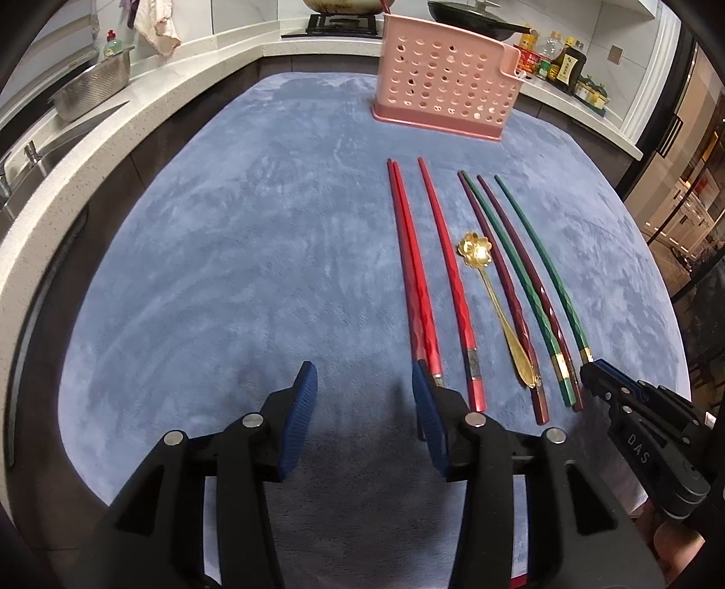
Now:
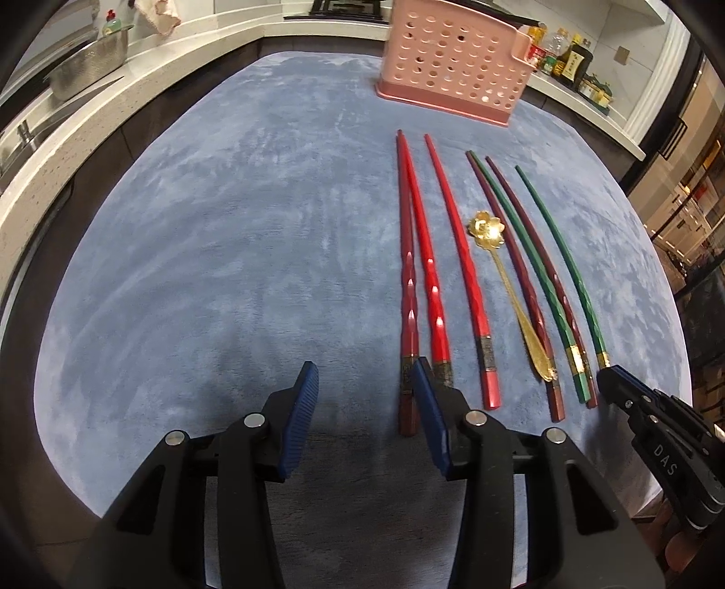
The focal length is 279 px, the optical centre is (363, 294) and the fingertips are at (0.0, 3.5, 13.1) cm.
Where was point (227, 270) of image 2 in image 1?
[242, 296]
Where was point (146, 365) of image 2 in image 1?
[172, 380]
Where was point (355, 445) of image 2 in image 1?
[355, 445]
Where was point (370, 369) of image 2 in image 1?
[369, 380]
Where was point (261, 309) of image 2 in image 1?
[273, 329]
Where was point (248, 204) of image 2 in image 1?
[257, 234]
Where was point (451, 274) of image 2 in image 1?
[441, 293]
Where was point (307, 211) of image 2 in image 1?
[311, 240]
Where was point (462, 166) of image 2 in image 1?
[454, 187]
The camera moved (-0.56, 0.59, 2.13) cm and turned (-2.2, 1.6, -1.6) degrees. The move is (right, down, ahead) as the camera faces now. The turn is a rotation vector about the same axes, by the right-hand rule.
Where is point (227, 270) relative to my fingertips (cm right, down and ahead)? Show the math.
In image 1: (242, 296)
Lens distortion: too large to triangulate
Depth ≈ 14.3 cm
Right of the camera ≈ -7.6 cm
Down from the camera ≈ -1.3 cm
From the fingertips = (right, down, depth) − fingertips = (-7.6, -1.3, 14.3) − (0.0, 3.5, 13.1) = (-7.6, -4.8, 1.2) cm
Would closing now pinch that exact spot? no
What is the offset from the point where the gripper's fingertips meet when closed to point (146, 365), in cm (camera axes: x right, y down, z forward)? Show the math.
In image 1: (172, 380)
Lens distortion: too large to triangulate
Depth ≈ 11.1 cm
Right of the camera ≈ -11.5 cm
Down from the camera ≈ 3.8 cm
From the fingertips = (right, down, depth) − fingertips = (-11.5, 3.8, 11.1) − (0.0, 3.5, 13.1) = (-11.5, 0.3, -2.0) cm
Would closing now pinch that exact spot? no
